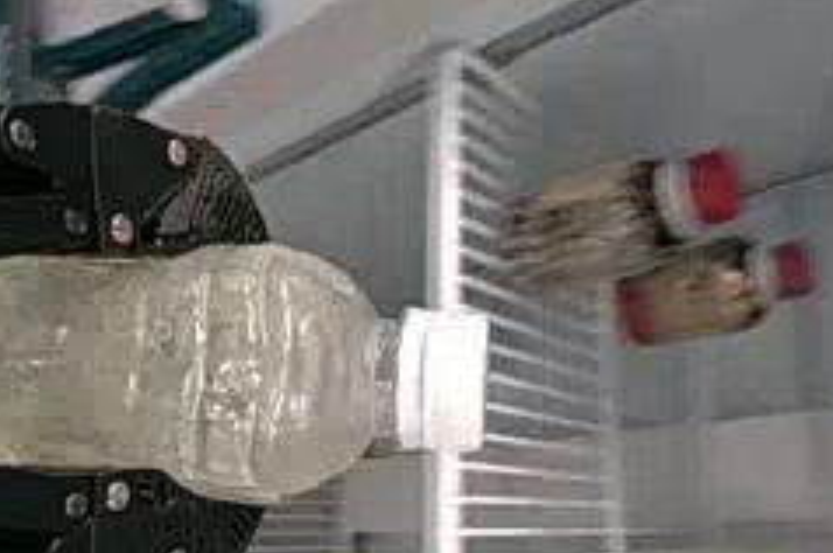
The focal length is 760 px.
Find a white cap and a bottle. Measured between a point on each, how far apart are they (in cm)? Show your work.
White cap: pixel (446, 337), depth ~ 15.4 cm
Bottle: pixel (208, 365), depth ~ 14.1 cm
Difference in the image plane ~ 4.4 cm
Depth difference = 15.4 - 14.1 = 1.3 cm
Total distance = sqrt(difference in the image plane**2 + depth difference**2) = sqrt(4.4**2 + 1.3**2) = 4.6 cm
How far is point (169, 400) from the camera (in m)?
0.141
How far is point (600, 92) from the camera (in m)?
0.509
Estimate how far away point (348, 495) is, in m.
0.910
